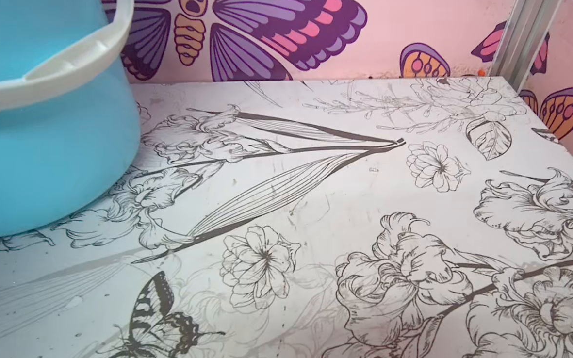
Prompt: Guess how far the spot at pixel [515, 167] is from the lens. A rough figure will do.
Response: About 275 millimetres.

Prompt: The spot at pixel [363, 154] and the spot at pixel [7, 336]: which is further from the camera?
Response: The spot at pixel [363, 154].

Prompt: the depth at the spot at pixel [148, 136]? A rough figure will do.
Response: About 342 millimetres.

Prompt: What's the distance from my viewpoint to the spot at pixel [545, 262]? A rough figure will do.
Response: About 206 millimetres.

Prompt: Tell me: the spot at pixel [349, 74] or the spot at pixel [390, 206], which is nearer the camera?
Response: The spot at pixel [390, 206].

